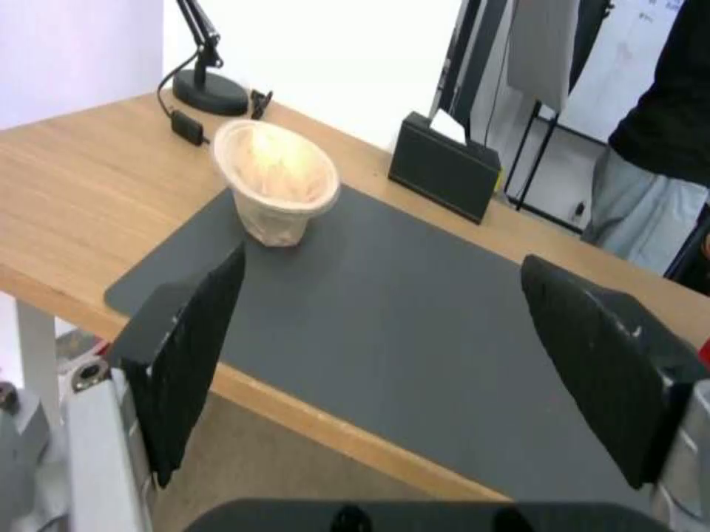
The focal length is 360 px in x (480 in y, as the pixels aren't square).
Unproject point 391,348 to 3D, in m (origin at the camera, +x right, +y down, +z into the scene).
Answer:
(0.038, 0.060, 0.369)

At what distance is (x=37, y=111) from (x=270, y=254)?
23.88 inches

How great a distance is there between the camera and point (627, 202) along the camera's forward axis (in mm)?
1225

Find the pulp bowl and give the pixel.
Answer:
(276,179)

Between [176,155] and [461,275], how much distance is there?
42.9 centimetres

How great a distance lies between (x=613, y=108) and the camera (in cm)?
234.0

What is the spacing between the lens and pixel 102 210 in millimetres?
379

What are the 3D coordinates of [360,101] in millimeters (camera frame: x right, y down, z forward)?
(14, -292, 820)

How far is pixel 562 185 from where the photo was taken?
268.0 cm

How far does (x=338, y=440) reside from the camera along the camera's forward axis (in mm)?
301

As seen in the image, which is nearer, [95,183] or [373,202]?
[95,183]

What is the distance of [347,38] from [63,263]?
25.43 inches

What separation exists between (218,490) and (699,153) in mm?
1618

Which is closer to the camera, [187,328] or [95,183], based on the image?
[187,328]

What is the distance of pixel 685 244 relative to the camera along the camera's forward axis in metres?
1.243

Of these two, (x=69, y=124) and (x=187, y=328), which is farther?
(x=69, y=124)

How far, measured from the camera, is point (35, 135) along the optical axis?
427mm

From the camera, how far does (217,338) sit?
10.8 centimetres
